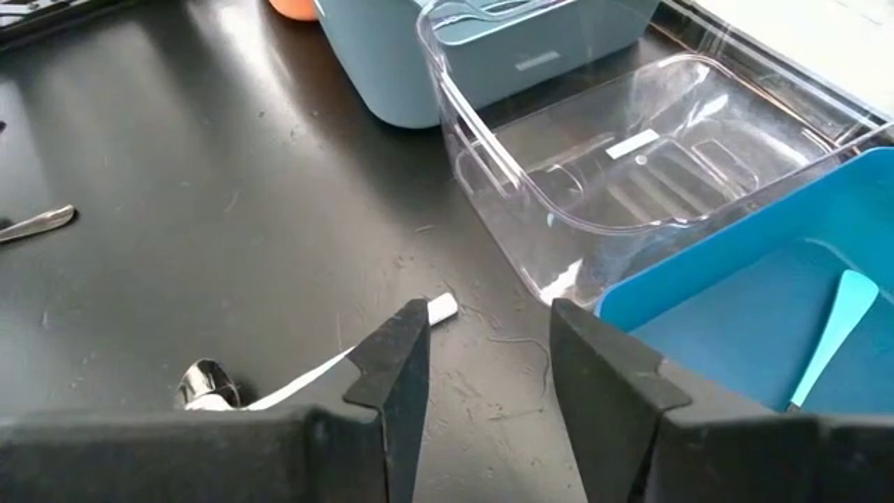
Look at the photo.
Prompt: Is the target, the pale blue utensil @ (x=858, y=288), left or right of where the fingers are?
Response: right

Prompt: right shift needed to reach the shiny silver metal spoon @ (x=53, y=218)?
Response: no

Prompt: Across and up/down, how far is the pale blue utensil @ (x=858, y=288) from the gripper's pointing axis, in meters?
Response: right by 0.216 meters, down by 0.050 meters

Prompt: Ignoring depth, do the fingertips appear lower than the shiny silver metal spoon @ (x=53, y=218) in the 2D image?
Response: yes

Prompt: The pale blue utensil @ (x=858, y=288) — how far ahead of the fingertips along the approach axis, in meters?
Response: 0.129 meters

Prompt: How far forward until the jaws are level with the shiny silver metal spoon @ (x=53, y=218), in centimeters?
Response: 21.6 centimeters

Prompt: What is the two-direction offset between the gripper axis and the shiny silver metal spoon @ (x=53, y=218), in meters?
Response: left by 0.293 meters, down by 0.036 meters

